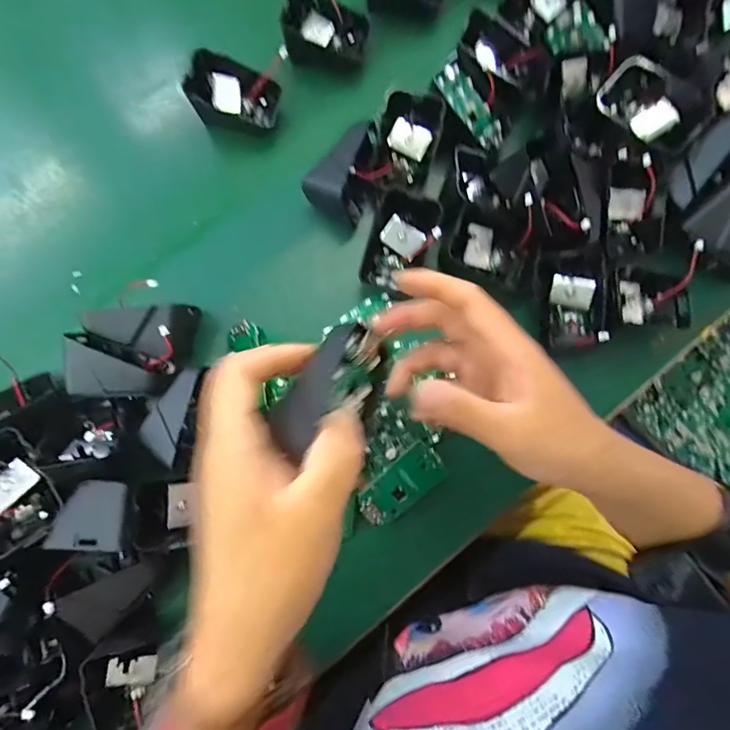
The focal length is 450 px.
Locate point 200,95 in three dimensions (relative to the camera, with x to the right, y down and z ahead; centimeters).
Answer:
(-12.6, -20.6, 34.4)

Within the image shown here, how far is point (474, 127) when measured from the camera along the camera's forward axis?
13.27 inches

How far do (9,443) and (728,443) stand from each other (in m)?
0.805

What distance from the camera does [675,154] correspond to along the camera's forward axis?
0.321 m

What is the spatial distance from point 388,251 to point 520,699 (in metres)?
0.271

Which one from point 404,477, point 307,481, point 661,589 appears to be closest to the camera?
point 307,481

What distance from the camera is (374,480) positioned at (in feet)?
1.019

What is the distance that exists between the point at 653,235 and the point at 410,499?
0.859 ft

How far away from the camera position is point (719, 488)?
0.260 meters

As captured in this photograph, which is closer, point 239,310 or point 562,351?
point 562,351

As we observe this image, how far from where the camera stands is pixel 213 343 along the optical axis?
332 millimetres

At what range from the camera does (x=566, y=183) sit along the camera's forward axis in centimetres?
31.5

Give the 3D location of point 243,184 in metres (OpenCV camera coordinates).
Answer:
(-0.107, -0.159, 0.396)

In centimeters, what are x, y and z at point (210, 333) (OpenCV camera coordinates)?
(-11.5, -2.4, 33.4)

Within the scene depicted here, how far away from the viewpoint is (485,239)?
327 mm

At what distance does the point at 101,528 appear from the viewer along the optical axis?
25.0 centimetres

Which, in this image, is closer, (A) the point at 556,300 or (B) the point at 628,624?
(B) the point at 628,624

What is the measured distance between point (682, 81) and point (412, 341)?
267 mm

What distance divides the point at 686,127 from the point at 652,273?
104 millimetres

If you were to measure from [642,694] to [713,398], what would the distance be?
606mm

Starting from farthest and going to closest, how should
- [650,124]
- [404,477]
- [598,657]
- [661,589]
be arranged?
[650,124] → [404,477] → [661,589] → [598,657]

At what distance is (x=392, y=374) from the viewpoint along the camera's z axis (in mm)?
271
